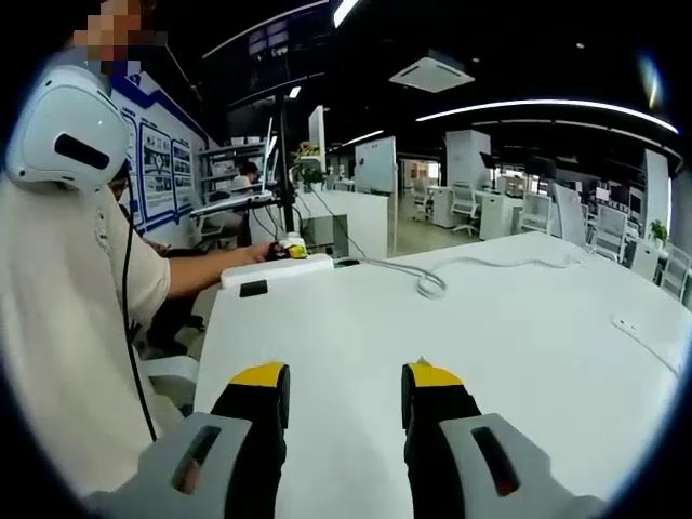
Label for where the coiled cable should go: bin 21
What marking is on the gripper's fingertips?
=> Yellow patches on black
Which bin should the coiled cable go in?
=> Bin 21
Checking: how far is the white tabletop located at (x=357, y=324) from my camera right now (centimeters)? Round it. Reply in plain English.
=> Judging by eye, the white tabletop located at (x=357, y=324) is 27 centimetres from the camera.
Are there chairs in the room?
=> Yes, there are several white office chairs in the background.
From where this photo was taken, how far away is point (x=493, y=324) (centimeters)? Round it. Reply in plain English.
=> From the lens, point (x=493, y=324) is about 25 centimetres away.
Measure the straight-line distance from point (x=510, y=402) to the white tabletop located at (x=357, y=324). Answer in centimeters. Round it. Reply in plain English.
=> From point (x=510, y=402) to the white tabletop located at (x=357, y=324) it is 20 centimetres.
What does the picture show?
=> A wide-angle view of a bright white table in an office, with a two-jawed gripper in front and a person in a light shirt at the left.
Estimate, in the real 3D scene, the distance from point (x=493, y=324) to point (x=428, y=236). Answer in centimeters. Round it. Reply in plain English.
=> The distance from point (x=493, y=324) to point (x=428, y=236) is 357 centimetres.
